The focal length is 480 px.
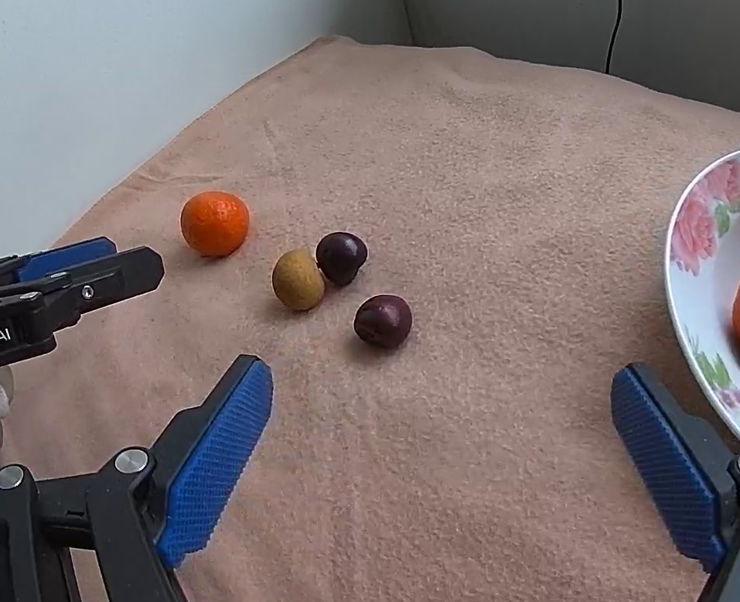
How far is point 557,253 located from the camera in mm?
205

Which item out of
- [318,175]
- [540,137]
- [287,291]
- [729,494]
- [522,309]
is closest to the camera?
[729,494]

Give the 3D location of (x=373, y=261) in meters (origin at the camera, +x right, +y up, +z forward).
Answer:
(0.002, 0.019, 0.238)

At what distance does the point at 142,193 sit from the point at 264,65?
0.17 metres

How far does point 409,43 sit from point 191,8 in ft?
1.01

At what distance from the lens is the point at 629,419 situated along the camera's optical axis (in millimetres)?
94

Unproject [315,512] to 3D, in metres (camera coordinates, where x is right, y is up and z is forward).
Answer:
(-0.022, -0.079, 0.165)

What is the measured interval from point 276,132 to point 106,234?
0.508ft

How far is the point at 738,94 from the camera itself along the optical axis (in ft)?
1.01

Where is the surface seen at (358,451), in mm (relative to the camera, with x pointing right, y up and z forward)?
(-6, -58, 177)

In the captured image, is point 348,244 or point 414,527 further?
point 348,244

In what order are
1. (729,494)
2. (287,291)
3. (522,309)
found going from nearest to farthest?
(729,494), (522,309), (287,291)

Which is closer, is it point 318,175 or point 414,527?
point 414,527

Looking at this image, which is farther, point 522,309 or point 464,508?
point 522,309

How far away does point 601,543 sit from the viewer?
0.417 feet

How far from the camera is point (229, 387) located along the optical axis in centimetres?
10.2

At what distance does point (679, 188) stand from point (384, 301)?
0.533 ft

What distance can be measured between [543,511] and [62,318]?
0.581 ft

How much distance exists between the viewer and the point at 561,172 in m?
0.23

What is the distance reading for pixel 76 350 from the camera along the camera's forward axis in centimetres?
25.4

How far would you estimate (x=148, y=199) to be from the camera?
1.099 ft

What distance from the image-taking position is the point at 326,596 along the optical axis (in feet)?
0.47

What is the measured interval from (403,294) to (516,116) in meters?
0.14
